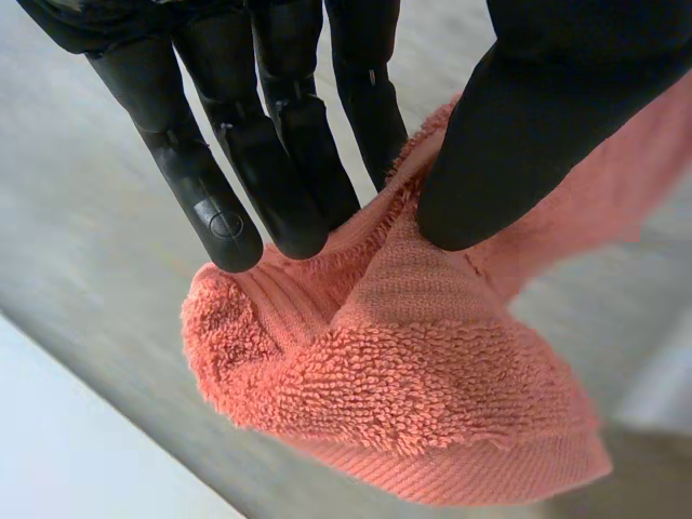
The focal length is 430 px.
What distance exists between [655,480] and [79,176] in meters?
0.820

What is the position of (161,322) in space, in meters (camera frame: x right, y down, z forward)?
(-0.269, 0.087, 0.614)

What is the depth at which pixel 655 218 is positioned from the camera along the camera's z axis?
538 mm

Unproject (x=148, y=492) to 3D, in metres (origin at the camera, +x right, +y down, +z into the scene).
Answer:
(-0.266, 0.308, 0.563)

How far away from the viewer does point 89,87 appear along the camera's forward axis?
0.653 m

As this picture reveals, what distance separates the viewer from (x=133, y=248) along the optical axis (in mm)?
626

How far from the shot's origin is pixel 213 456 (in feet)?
1.950

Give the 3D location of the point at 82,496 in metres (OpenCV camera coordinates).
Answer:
(-0.337, 0.299, 0.537)

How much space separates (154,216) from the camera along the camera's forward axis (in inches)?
24.61

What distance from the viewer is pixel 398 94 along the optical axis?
0.589 meters

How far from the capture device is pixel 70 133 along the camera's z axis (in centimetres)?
65.2

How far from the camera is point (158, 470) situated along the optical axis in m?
0.583

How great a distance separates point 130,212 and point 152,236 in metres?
0.053

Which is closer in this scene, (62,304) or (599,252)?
(599,252)

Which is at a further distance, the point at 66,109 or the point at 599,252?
the point at 66,109

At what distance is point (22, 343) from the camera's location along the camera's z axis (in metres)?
0.624

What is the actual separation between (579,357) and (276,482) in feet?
1.434

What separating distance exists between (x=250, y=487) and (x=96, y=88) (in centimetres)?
63.9

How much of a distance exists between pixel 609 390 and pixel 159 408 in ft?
1.999

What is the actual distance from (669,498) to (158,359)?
0.614 m
